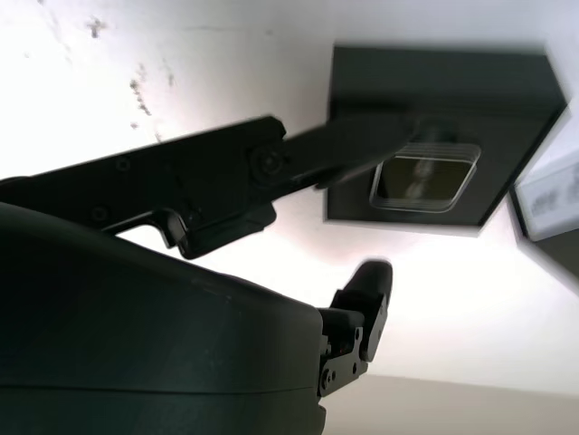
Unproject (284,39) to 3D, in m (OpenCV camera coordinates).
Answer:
(-0.005, -0.078, 0.154)

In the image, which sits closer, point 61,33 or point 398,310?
point 61,33

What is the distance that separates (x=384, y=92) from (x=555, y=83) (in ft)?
0.198

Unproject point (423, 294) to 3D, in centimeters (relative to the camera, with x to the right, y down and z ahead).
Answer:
(12.0, 7.3, 33.6)

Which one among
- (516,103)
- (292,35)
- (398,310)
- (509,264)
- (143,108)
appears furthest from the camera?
(398,310)

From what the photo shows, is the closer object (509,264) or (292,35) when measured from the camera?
(292,35)

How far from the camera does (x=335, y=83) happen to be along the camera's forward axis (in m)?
0.132

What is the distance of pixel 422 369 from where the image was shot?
0.544 m

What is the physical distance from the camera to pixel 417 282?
0.317 meters

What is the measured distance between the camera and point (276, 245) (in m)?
0.299

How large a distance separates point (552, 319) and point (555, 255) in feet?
0.670

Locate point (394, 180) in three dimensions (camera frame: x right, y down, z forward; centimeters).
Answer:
(4.2, -1.6, 15.4)

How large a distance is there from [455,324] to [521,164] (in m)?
0.294

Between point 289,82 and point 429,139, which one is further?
point 289,82

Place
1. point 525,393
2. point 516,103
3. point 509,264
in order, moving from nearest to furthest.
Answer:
point 516,103, point 509,264, point 525,393

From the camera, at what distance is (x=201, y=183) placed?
8.2cm

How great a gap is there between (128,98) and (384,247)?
0.665ft

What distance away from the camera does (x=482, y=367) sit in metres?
0.499

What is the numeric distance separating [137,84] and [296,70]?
0.284ft

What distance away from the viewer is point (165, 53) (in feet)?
0.554

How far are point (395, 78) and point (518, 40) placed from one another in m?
0.056

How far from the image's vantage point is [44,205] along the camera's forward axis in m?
0.068

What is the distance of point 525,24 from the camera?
0.136m
